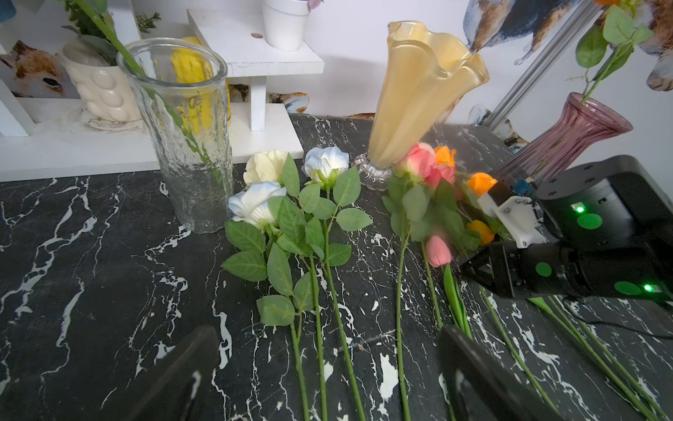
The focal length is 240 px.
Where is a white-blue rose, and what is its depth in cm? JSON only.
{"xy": [249, 205], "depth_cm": 30.6}
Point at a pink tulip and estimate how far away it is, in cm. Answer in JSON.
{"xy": [438, 250], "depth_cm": 35.8}
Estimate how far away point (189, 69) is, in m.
0.23
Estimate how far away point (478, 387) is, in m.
0.08
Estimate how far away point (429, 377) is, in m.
0.28
